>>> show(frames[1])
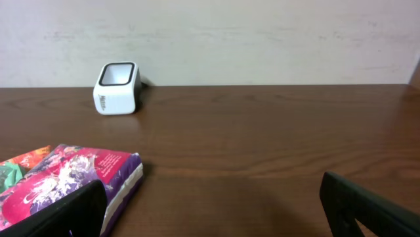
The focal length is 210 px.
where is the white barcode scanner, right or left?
Left.
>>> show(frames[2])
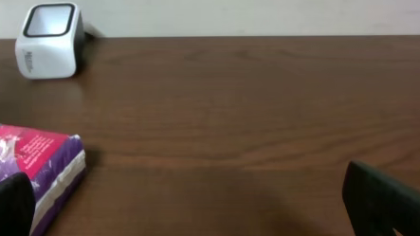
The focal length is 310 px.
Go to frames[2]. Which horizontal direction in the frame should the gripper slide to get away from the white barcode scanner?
Right.
